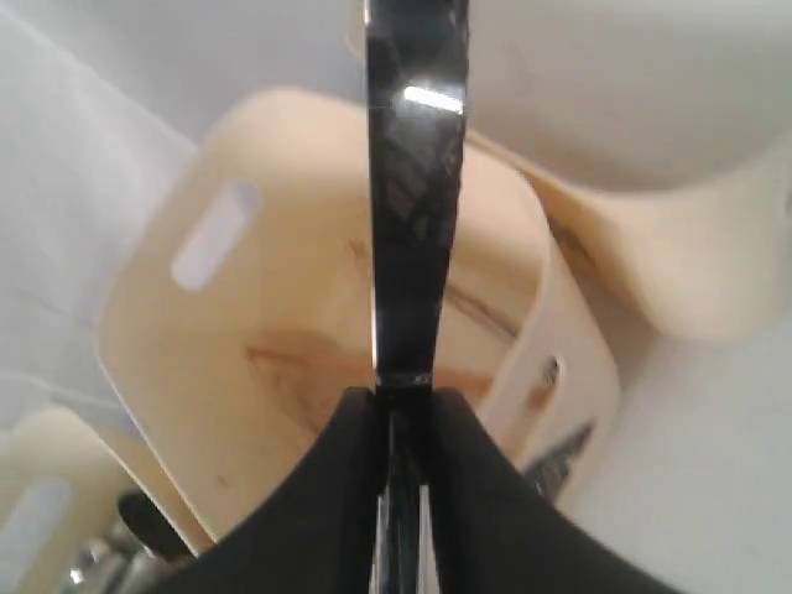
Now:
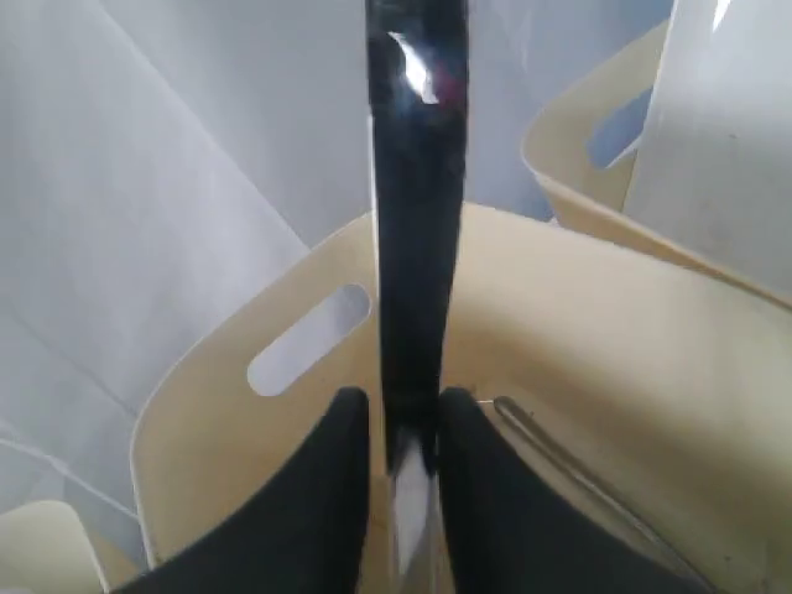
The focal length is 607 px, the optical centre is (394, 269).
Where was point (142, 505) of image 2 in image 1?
[121, 392]
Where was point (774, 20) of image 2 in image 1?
out of view
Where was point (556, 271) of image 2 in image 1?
hidden
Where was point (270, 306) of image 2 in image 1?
[173, 213]
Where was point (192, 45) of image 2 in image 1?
out of view
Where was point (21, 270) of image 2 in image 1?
out of view
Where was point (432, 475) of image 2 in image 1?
moved
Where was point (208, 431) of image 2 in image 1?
[155, 326]
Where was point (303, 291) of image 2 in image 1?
[198, 193]
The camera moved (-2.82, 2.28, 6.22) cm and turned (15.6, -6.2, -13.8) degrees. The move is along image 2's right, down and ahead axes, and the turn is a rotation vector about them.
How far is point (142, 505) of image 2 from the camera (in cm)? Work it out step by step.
In image 1: (121, 392)
Lens distortion: small
With the camera's turn undone = (121, 392) rotated by (-15.6, 6.2, 13.8) degrees = (136, 500)
Parallax in x = 136 − 142 = -6 px, too small to triangulate
Estimated depth ≈ 22.4 cm
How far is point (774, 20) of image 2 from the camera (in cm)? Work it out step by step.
In image 1: out of view, so can't triangulate
Estimated depth ≈ 28.8 cm
